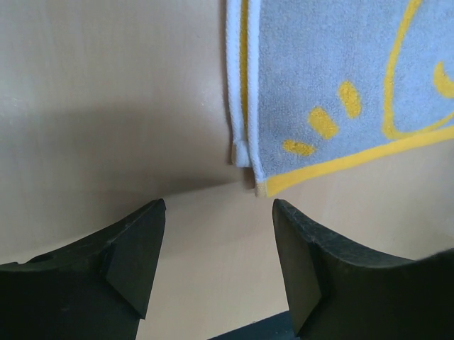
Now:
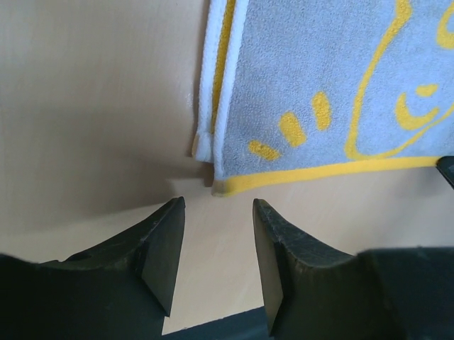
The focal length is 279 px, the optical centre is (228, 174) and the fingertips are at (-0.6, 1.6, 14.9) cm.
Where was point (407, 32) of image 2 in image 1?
[432, 1]
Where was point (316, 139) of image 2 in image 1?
[349, 127]
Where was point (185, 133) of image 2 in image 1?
[223, 144]
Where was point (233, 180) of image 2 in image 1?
[273, 179]
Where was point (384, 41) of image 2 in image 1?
[406, 16]
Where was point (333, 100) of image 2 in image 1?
[360, 87]
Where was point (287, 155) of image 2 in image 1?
[322, 148]
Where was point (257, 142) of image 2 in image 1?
[291, 141]
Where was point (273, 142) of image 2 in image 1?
[306, 138]
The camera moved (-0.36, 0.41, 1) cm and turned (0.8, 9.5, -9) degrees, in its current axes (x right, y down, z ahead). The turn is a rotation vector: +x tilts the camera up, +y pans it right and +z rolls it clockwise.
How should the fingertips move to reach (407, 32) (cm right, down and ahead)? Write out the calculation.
Match in image 1: (432, 1)
Lens distortion: small
Without the rotation = (432, 1) rotated by (-0.8, -9.5, 9) degrees = (388, 50)
Shift in x = 388 - 407 = -19 px
Pixels from centre = 388 - 228 = 160 px
Depth = (focal length * move right - pixels from centre * move ahead) / shift = (279 * (-0.36) - 160 * 1) / (-19) = (-100.44 - 160) / (-19) = -260.44 / (-19) = 13.7 cm
Right of the camera ≈ 8.9 cm
Down from the camera ≈ -7.1 cm
Offset = (right, down, depth) - fingertips = (8.9, -7.1, 13.7) - (-0.6, 1.6, 14.9) = (9.5, -8.7, -1.2) cm
Is that point where the fingertips would close? no
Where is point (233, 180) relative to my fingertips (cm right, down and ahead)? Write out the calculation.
Match in image 1: (273, 179)
Lens distortion: small
Without the rotation = (273, 179) rotated by (-0.8, -9.5, 9) degrees = (225, 186)
Shift in x = 225 - 233 = -8 px, too small to triangulate
Depth by eye ≈ 15.4 cm
Right of the camera = (x - centre x) * depth / focal length = (233 - 228) * 15.4 / 279 = 0.3 cm
Down from the camera = (y - centre y) * depth / focal length = (180 - 174) * 15.4 / 279 = 0.3 cm
Offset = (right, down, depth) - fingertips = (0.3, 0.3, 15.4) - (-0.6, 1.6, 14.9) = (0.9, -1.3, 0.5) cm
Is that point where the fingertips would close? maybe
